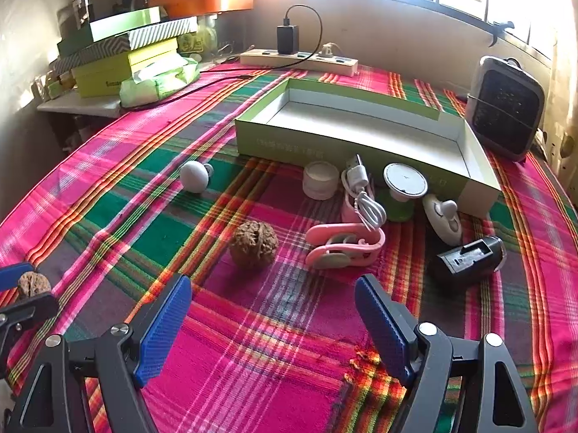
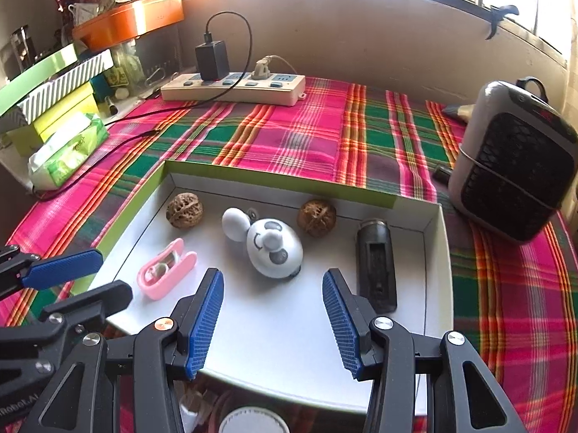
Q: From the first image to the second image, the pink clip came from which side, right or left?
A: right
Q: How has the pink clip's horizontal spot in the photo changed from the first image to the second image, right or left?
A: left
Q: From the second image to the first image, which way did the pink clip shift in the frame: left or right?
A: right
